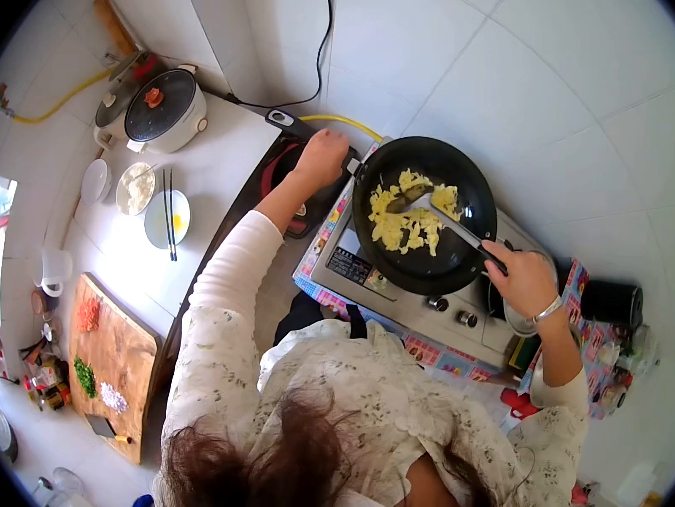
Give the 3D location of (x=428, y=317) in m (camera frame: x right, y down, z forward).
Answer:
(0.242, 0.171, 0.650)

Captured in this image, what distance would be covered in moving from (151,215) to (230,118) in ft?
1.112

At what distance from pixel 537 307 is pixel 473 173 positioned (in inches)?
13.50

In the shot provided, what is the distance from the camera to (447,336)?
25.55 inches

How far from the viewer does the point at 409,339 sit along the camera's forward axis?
74.6 cm

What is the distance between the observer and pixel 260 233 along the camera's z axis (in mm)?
323

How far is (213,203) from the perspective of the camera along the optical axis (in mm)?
608

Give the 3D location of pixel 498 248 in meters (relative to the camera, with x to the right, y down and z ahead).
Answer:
(0.221, -0.007, 0.311)

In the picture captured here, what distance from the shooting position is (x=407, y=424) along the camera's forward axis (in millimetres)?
175

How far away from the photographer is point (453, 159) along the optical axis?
49.1 cm

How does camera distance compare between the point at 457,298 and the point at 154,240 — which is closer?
the point at 154,240

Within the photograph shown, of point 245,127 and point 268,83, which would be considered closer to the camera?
point 245,127

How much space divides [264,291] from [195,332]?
1112mm

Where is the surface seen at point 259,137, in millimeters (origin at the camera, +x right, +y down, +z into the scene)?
(-211, -309, 631)

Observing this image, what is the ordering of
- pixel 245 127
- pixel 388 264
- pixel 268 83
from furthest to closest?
1. pixel 268 83
2. pixel 245 127
3. pixel 388 264

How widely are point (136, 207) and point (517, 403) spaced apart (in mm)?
2242

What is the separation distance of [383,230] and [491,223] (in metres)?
0.244

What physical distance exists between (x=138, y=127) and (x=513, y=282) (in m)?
0.851

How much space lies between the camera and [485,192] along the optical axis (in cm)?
49.0

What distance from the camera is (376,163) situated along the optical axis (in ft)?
1.658

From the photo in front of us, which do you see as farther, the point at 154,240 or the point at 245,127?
the point at 245,127

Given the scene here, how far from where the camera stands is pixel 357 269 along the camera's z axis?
2.052 ft

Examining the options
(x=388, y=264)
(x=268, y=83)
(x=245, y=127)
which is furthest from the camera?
(x=268, y=83)
